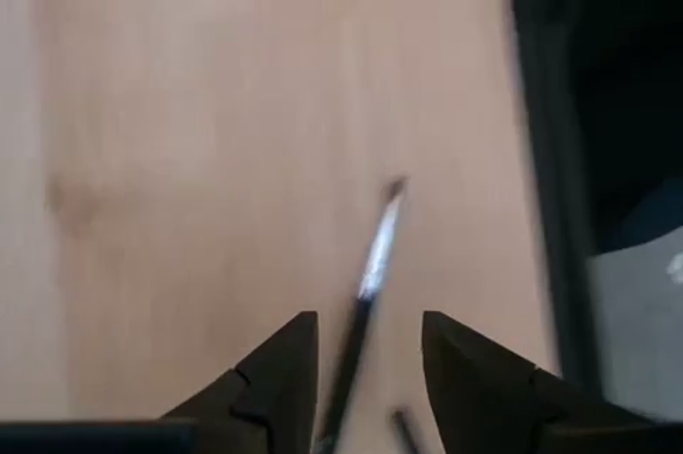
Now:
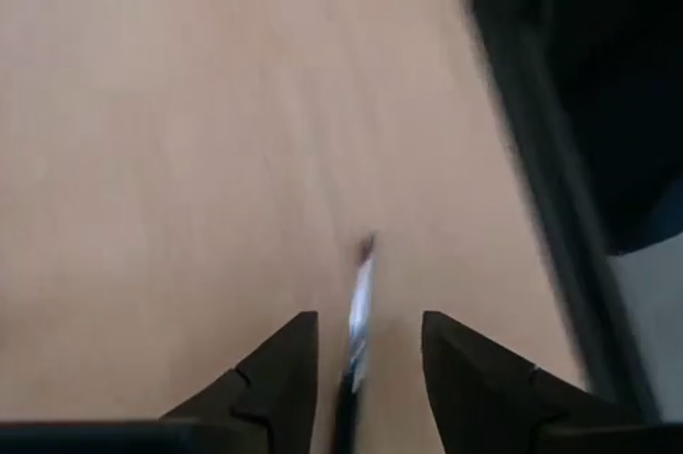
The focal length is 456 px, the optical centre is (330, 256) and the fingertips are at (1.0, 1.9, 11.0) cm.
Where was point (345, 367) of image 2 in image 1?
[364, 284]
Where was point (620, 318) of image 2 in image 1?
[589, 309]
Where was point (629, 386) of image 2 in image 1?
[594, 371]
